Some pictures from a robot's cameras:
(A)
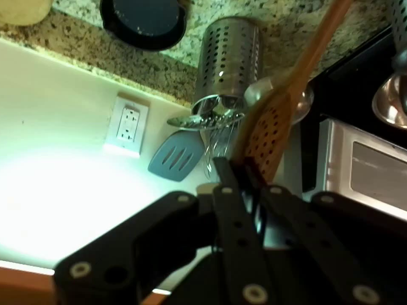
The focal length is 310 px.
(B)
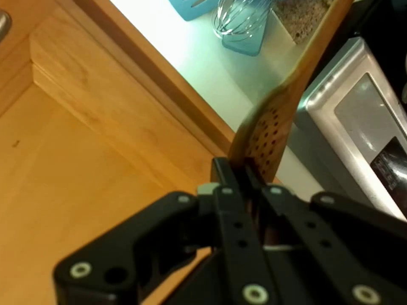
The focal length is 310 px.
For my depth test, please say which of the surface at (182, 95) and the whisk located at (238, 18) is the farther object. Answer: The whisk located at (238, 18).
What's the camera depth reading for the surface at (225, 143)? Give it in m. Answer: 0.282 m.
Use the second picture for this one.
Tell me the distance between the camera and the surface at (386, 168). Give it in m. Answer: 0.700 m.
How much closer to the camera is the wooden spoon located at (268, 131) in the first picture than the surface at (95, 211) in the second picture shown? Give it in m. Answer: 0.061 m.
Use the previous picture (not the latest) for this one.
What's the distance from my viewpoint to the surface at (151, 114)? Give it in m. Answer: 0.641 m.
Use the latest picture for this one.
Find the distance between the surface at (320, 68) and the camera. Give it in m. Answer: 0.614 m.
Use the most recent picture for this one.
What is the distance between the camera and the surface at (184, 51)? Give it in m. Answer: 0.595 m.
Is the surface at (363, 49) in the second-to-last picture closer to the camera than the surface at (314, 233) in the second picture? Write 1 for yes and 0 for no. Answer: 0
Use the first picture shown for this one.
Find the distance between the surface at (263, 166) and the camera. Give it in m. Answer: 0.183 m.
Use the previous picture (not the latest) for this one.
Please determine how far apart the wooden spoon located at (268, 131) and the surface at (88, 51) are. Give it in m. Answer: 0.538 m.
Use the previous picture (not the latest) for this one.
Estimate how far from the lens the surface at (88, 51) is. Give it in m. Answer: 0.602 m.
